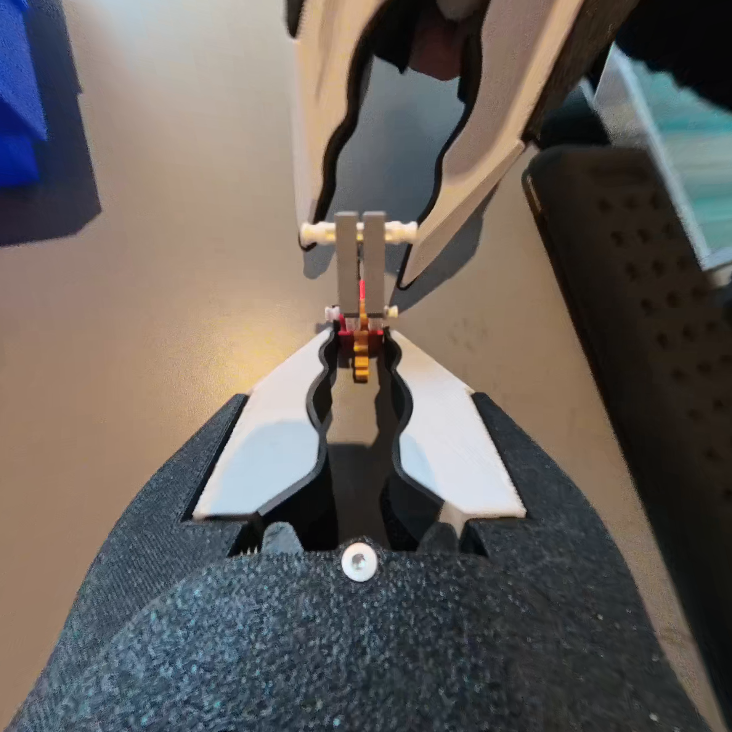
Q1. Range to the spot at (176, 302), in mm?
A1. 142

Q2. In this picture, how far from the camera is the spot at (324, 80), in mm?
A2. 100

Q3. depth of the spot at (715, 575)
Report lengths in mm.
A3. 155

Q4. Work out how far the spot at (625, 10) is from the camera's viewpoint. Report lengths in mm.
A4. 83

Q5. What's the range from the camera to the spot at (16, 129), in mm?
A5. 111

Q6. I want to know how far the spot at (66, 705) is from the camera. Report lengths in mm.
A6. 39

